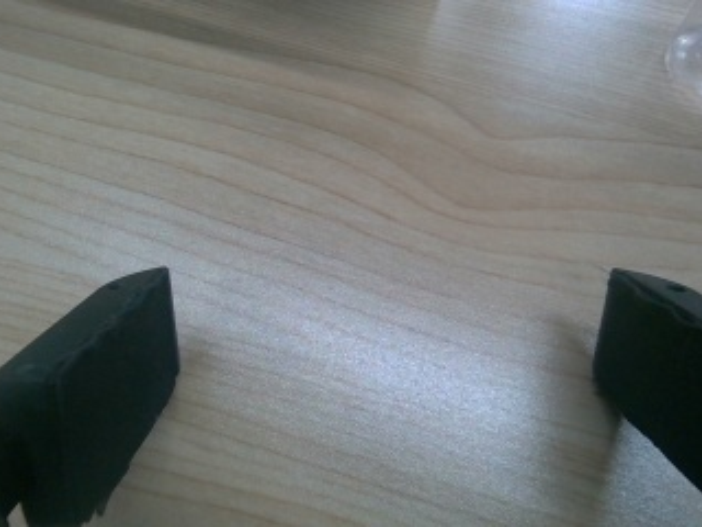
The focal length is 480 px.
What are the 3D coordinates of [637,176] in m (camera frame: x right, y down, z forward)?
(0.074, -0.023, 0.124)

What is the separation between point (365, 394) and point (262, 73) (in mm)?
98

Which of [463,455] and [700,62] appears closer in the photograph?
[463,455]

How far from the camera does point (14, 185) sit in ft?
0.397

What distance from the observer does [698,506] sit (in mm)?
89

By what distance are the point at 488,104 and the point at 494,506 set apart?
0.102 metres

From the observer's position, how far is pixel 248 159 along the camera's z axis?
0.125 meters

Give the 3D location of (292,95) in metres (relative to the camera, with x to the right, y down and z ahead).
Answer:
(-0.017, -0.048, 0.136)

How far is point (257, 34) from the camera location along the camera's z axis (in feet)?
0.487

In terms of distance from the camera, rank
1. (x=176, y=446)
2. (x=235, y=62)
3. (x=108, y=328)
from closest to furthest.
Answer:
(x=108, y=328), (x=176, y=446), (x=235, y=62)

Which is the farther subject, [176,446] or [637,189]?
[637,189]

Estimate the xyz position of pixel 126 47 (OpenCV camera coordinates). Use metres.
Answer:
(-0.070, -0.067, 0.145)

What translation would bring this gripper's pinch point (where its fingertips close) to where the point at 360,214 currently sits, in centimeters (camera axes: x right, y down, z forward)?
(-0.5, -1.9, 0.6)

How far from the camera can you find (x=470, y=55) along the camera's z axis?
0.145 metres

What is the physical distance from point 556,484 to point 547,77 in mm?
110

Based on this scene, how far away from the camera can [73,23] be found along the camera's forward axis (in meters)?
0.150

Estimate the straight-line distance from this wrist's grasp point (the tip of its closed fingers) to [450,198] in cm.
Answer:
3.0

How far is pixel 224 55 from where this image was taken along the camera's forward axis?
0.472ft

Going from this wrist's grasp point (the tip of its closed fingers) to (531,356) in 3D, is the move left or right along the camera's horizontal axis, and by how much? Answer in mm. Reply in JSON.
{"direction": "right", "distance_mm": 31}

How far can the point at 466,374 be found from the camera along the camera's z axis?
0.100 m

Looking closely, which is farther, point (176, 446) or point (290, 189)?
point (290, 189)

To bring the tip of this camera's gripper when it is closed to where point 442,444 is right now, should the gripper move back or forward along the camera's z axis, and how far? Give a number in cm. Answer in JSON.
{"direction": "back", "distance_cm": 1.9}

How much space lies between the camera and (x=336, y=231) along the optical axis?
0.379ft

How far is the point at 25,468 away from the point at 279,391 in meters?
0.048

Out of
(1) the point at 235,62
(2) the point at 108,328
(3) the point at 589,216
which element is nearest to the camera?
(2) the point at 108,328

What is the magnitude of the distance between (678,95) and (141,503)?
170mm

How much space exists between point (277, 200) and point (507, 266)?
0.058 m
